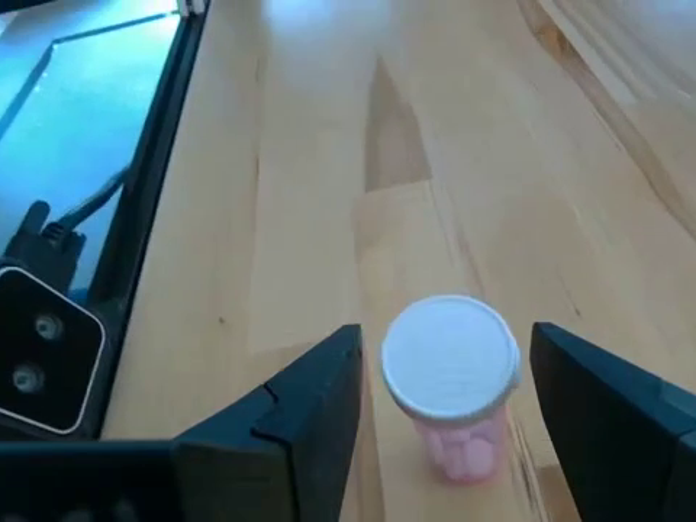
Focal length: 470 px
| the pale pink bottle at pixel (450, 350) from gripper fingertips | 1.8 centimeters |
